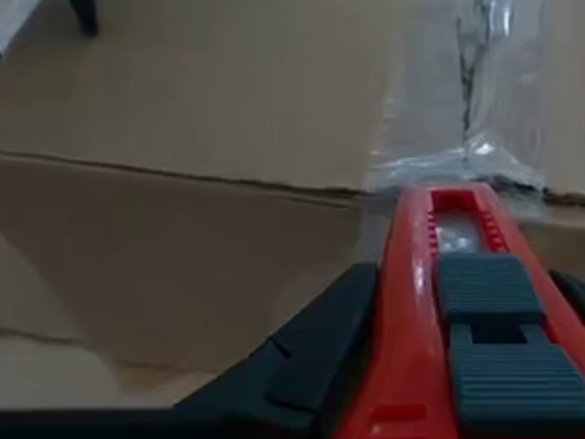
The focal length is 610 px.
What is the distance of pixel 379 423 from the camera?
0.204 ft

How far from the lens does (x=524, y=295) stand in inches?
3.05

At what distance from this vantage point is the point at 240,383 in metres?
0.067

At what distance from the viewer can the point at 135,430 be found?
0.037 metres

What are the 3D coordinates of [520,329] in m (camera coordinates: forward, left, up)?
(0.074, -0.029, -0.014)

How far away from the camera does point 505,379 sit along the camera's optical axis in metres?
0.064

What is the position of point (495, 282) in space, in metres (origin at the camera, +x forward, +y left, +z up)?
(0.081, -0.028, -0.009)

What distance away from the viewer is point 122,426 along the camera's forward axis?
0.124 ft

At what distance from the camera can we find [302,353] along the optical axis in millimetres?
73

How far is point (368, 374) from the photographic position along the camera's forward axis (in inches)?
2.83

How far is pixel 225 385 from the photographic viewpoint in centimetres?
6.6

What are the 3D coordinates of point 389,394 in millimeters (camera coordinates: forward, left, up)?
(66, -11, -19)
